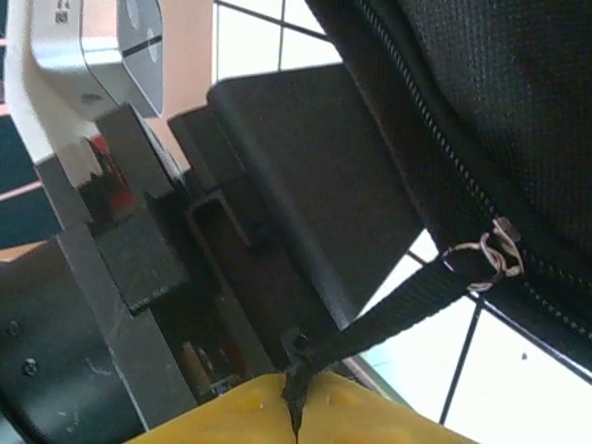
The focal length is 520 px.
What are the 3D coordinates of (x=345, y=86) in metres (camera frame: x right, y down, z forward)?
(0.012, -0.033, 0.125)

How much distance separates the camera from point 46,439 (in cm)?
11.0

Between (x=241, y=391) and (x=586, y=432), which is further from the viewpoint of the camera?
(x=586, y=432)

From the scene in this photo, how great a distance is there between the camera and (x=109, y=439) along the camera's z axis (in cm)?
11.7

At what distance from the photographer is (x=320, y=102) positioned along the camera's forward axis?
12.1 cm

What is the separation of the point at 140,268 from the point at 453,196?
6.7 cm

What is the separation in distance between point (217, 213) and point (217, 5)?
36.5 centimetres

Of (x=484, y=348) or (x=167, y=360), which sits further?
(x=484, y=348)

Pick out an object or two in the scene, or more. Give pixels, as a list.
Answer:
- zip slider [500, 247]
- thin zip-pull strap [411, 301]

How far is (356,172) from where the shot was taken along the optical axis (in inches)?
4.61

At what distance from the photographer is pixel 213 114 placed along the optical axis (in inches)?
4.60

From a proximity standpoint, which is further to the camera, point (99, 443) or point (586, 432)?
point (586, 432)

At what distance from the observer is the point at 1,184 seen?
463 mm

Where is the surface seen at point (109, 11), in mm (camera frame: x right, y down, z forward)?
(-47, -53, 129)

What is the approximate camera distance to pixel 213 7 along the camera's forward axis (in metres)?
0.435

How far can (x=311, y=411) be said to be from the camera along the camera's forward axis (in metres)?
0.075

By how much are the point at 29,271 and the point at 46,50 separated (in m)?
0.055
